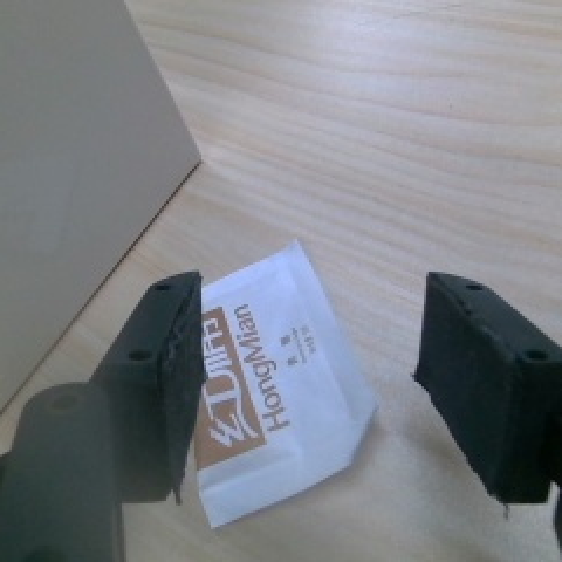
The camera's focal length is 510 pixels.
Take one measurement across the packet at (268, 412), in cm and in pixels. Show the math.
Actual size ≈ 6.6 cm
Edges: (209, 287), (305, 488)
Size in pixels = √((305 − 209)² + (488 − 287)²) = 223 px
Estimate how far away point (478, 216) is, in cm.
15.2
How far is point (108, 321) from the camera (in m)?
0.17
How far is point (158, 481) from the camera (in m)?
0.08
